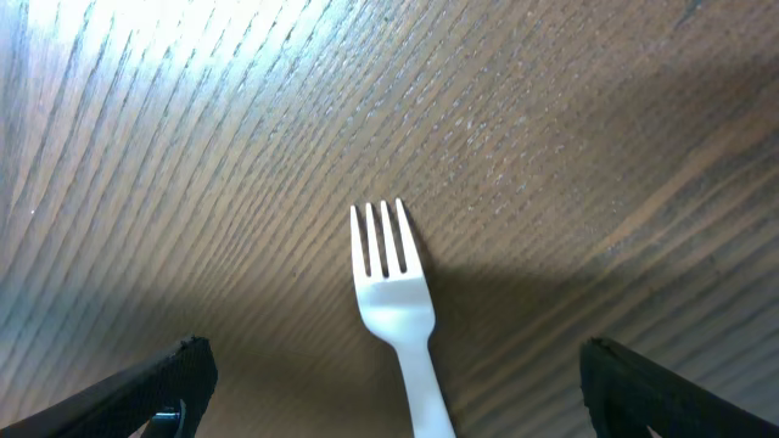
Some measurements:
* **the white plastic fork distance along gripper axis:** 4.0 centimeters
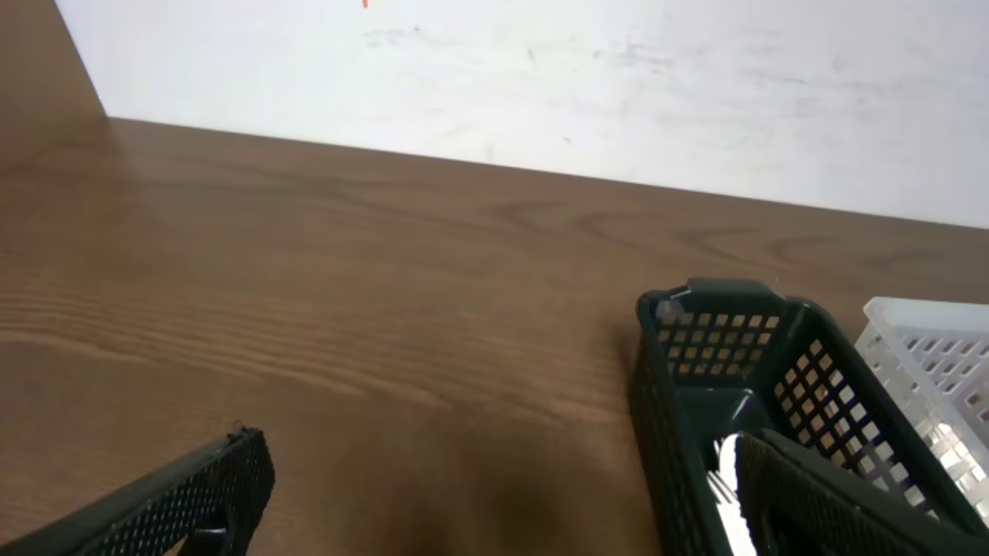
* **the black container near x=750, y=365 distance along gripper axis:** 22.7 centimeters
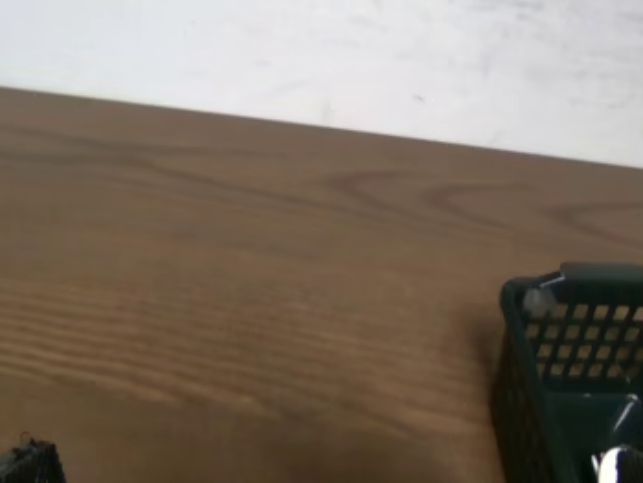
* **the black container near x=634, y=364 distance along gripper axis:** 22.6 centimeters
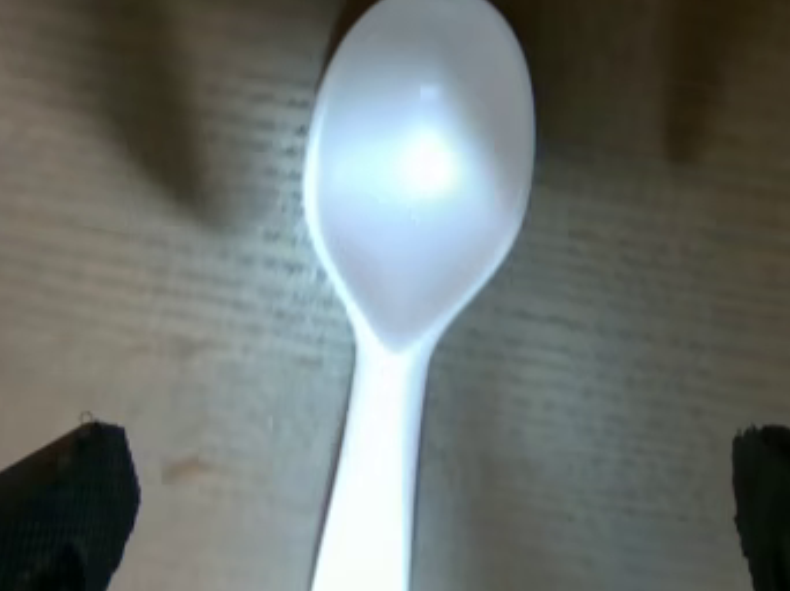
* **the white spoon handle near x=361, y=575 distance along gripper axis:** 3.7 centimeters
